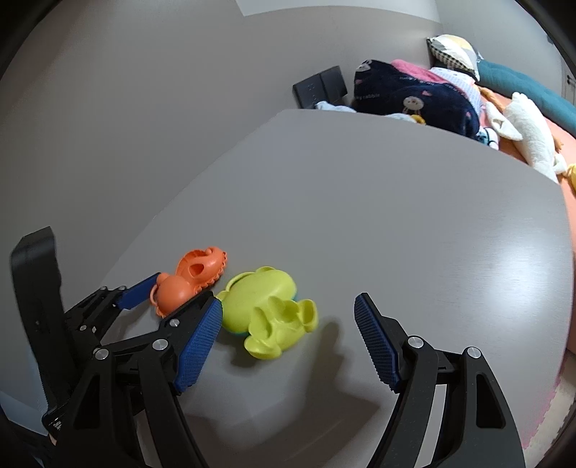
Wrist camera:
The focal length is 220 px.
Input: Looking from the camera, how much further away is the spot at column 135, row 145 than the spot at column 192, row 390? Roughly is fine.
Output: 10 cm.
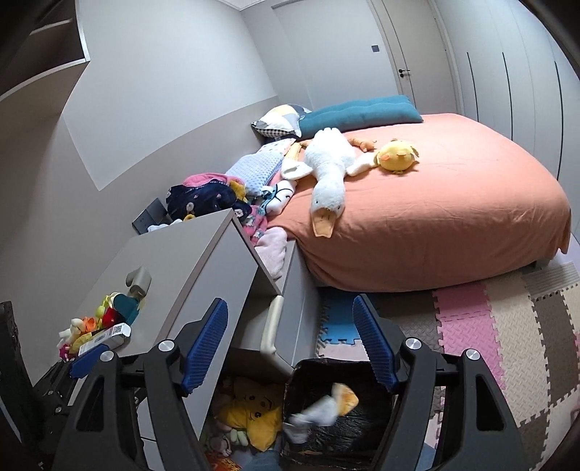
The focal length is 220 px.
Input: Looking from the camera, how much further away is the spot at column 239, row 78 than the spot at column 383, row 334? Roughly is fine.
Output: 149 cm.
